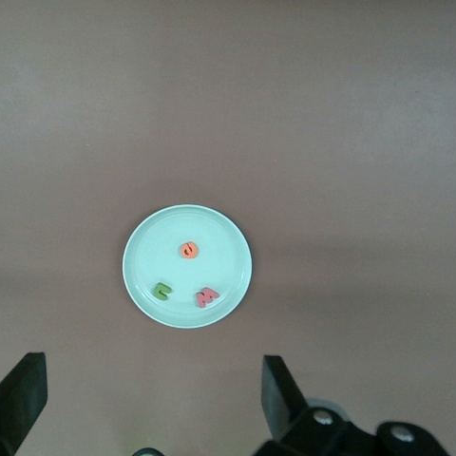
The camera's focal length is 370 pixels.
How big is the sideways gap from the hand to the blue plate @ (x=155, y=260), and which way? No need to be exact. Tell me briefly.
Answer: From here, 1 inch left.
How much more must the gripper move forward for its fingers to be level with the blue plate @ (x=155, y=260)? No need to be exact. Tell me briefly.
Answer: Roughly 17 inches.
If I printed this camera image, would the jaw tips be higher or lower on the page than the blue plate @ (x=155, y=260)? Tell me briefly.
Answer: The jaw tips are lower in the camera image.
